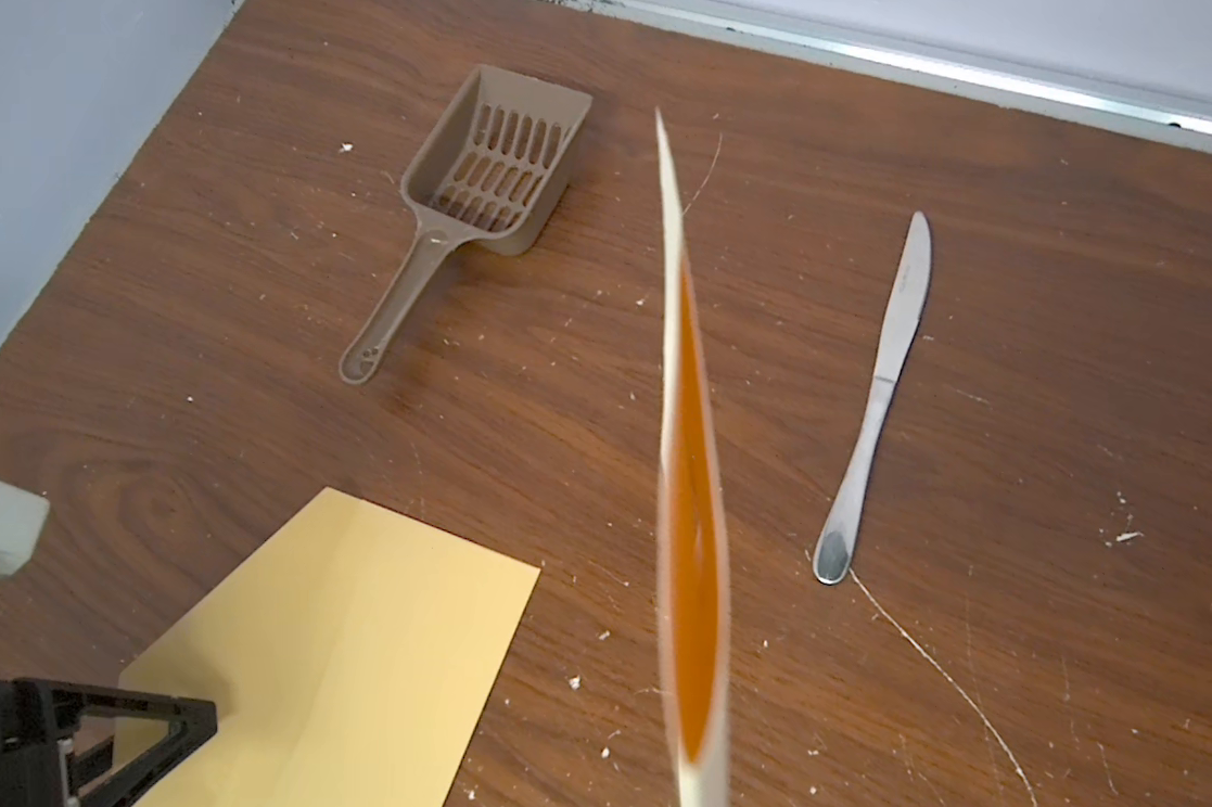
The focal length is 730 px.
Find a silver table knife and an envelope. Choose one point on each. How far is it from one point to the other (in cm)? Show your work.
Silver table knife: pixel (913, 279), depth ≈ 40.6 cm
Envelope: pixel (342, 650), depth ≈ 38.2 cm
Offset in the image plane ≈ 36.0 cm
Depth offset = 40.6 − 38.2 = 2.4 cm
Straight-line distance = √(offset in the image plane² + depth offset²) = √(36.0² + 2.4²) = 36.1 cm
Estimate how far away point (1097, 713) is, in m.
0.322
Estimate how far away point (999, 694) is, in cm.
33.0
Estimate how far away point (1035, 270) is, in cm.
40.1
